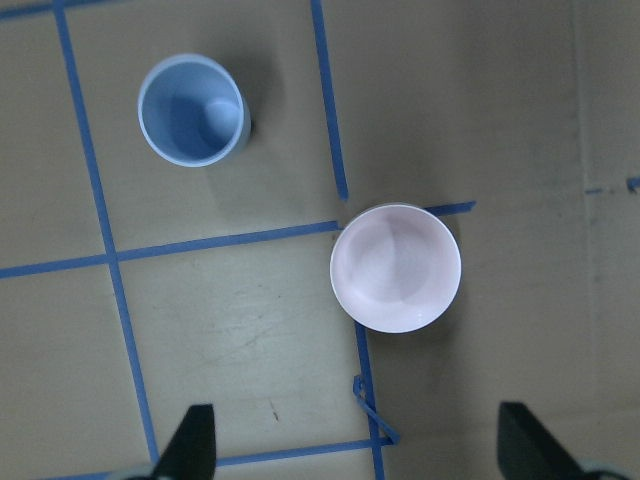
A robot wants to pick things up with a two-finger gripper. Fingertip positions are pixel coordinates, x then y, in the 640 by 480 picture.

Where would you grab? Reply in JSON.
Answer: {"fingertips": [[217, 171], [220, 60]]}

